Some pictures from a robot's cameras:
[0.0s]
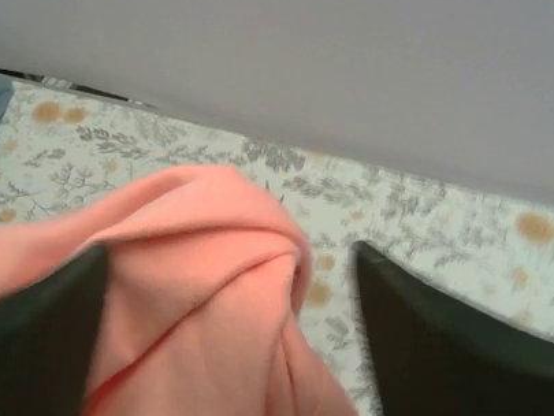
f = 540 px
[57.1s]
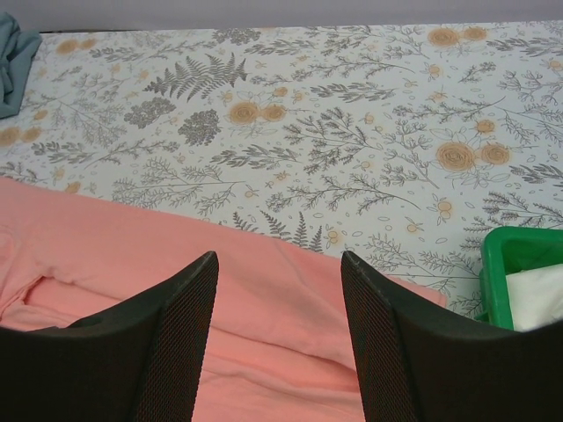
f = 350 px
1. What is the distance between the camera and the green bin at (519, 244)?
The distance from the camera to the green bin at (519, 244) comes out to 10.4 inches.
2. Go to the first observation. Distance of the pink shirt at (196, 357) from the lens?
Seen from the camera, the pink shirt at (196, 357) lies at a depth of 5.3 inches.
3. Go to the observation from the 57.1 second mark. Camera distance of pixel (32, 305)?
Along the camera's viewing axis, pixel (32, 305) is 14.1 inches out.
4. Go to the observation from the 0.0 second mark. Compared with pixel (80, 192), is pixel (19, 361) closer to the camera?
Yes.
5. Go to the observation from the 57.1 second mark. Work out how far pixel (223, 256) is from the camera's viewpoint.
The distance between the lens and pixel (223, 256) is 13.7 inches.
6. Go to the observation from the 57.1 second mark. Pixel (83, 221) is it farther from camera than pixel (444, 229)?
Yes.
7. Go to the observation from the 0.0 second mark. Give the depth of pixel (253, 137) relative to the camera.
Pixel (253, 137) sits 26.3 inches from the camera.
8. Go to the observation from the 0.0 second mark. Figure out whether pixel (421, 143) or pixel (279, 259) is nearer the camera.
Pixel (279, 259) and pixel (421, 143) differ in depth, and the closer of them is pixel (279, 259).
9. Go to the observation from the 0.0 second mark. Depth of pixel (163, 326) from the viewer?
Relative to the camera, pixel (163, 326) sits at a depth of 5.4 inches.
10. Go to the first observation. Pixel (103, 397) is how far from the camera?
Looking through the camera, pixel (103, 397) is about 5.2 inches away.
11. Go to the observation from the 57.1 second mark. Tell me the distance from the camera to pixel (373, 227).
Along the camera's viewing axis, pixel (373, 227) is 13.7 inches out.
